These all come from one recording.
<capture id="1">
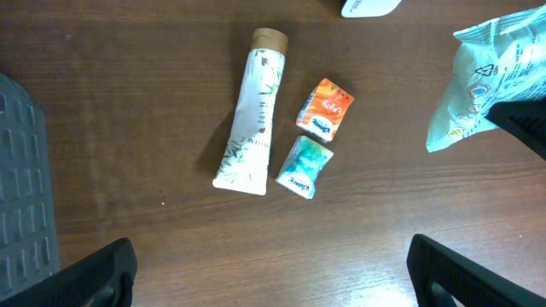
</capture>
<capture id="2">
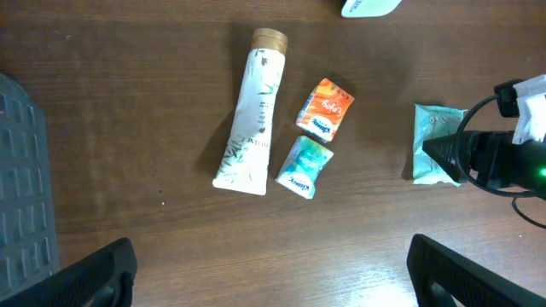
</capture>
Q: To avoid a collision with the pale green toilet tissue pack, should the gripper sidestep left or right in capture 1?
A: left
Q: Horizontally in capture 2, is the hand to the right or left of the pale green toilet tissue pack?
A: left
